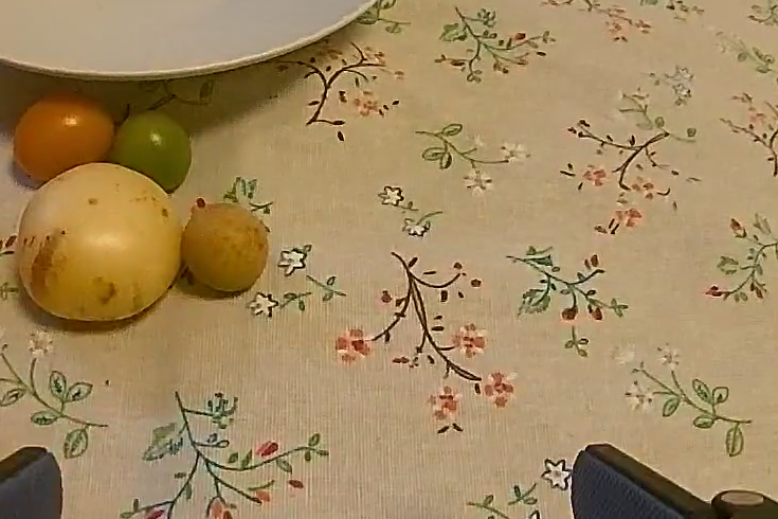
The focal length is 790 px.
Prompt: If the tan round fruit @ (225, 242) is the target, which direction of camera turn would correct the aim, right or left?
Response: left

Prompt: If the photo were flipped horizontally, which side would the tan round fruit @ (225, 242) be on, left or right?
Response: right

